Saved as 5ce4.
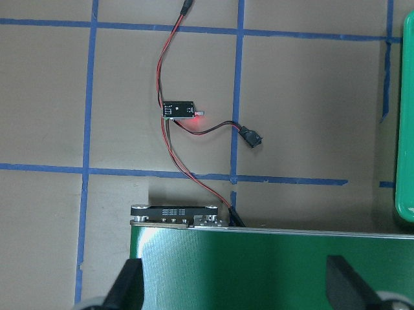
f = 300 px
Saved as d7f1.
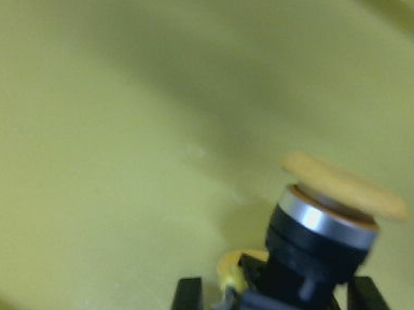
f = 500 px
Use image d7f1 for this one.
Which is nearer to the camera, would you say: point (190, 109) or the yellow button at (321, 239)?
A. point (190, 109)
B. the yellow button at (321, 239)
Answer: B
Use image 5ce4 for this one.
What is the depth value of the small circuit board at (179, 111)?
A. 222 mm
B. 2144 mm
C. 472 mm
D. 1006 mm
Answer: C
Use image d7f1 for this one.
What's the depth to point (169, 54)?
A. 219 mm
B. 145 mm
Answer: A
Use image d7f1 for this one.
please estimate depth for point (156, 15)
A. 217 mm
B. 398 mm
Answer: A
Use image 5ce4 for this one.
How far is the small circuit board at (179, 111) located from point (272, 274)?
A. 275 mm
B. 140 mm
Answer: A
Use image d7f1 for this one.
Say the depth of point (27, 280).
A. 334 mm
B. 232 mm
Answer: B
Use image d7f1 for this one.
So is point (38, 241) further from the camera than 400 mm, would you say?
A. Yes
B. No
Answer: B
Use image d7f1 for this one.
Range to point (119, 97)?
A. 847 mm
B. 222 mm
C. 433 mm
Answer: B
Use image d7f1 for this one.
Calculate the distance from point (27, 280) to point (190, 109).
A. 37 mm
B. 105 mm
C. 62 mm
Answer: B
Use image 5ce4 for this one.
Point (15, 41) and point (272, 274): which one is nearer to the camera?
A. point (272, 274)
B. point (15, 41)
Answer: A
